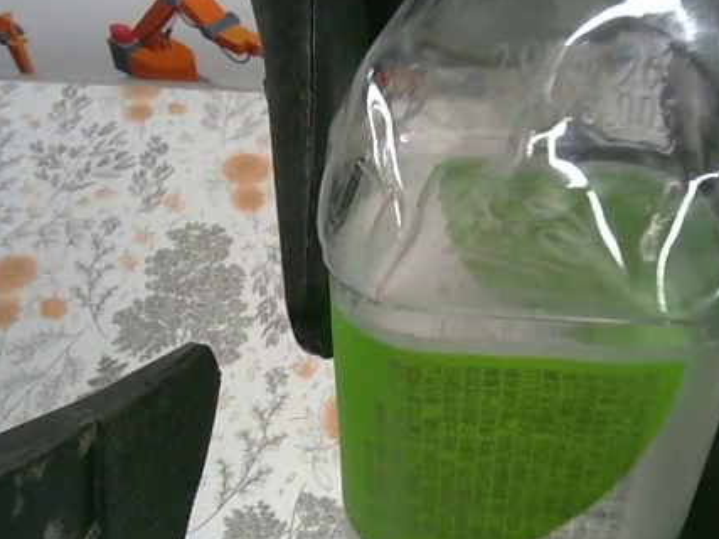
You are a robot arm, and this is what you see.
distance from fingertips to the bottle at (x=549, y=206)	3 inches.
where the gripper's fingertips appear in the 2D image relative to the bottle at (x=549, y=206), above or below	Below.
